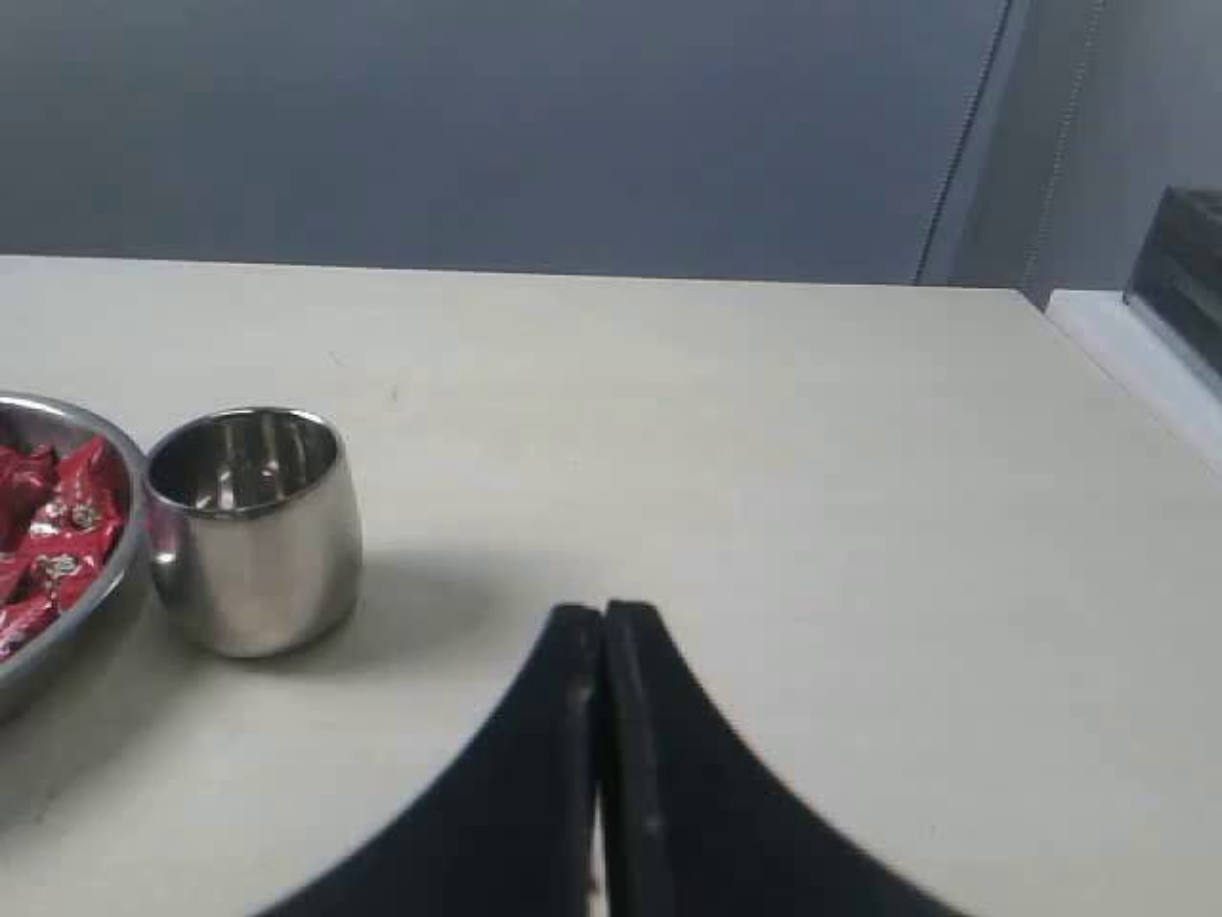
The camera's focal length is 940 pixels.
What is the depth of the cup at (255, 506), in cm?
35.0
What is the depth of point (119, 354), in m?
0.540
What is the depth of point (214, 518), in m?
0.313
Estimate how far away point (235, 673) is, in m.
0.349
